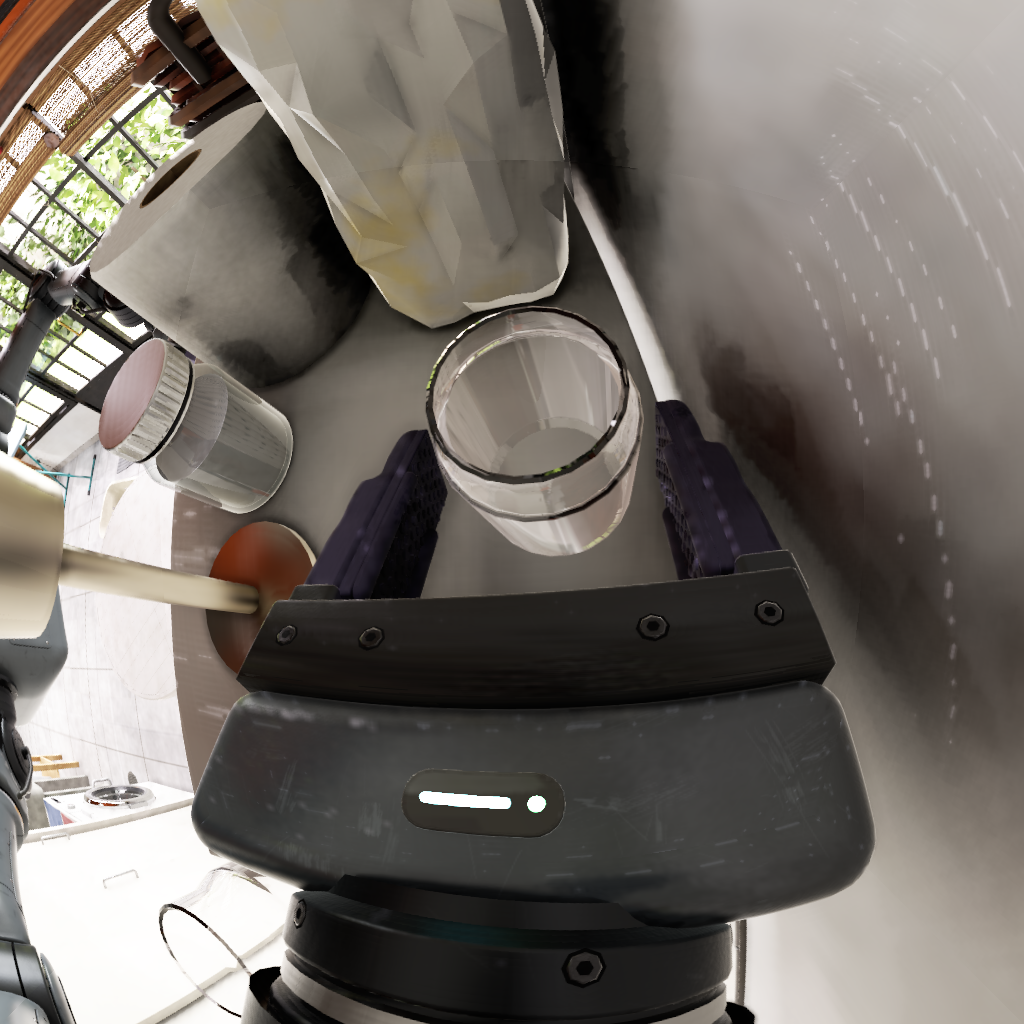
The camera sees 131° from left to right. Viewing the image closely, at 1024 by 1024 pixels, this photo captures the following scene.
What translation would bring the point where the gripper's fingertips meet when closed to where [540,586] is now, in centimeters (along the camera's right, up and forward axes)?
(0.0, -5.1, 2.1)

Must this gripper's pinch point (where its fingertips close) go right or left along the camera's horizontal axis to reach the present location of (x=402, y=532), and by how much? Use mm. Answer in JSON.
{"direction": "left", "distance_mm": 41}

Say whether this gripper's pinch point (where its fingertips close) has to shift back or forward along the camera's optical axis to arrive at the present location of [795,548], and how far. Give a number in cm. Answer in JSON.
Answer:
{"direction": "back", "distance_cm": 4.5}

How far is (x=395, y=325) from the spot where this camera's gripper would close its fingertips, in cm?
12.9

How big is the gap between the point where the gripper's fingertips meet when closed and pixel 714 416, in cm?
6.5

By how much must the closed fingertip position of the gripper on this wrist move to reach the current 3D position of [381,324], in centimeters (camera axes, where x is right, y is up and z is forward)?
(-8.3, 8.2, 7.3)

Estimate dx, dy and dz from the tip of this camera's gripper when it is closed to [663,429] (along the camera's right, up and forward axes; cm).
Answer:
(3.3, 0.2, -2.8)

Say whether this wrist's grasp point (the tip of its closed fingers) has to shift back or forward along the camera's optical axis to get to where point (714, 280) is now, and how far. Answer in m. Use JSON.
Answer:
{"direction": "back", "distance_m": 0.038}

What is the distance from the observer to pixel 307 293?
0.625ft

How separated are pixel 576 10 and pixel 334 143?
0.130 m

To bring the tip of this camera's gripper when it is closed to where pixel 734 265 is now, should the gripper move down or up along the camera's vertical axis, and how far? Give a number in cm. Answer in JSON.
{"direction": "up", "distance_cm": 4.5}

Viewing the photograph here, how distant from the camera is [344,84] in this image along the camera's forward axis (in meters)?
0.079

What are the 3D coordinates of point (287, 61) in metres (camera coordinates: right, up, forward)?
(-0.063, 0.127, 0.068)

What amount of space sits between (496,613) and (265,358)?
0.214m

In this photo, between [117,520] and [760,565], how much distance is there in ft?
7.197

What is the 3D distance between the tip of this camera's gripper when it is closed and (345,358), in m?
0.140

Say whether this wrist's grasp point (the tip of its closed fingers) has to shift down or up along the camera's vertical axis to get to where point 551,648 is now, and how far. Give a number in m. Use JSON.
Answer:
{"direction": "down", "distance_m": 0.041}

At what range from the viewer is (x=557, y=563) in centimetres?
17.4

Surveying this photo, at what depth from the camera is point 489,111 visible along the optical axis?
0.102m

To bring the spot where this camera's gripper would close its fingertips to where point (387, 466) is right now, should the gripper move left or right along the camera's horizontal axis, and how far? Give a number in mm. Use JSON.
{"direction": "left", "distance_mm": 49}
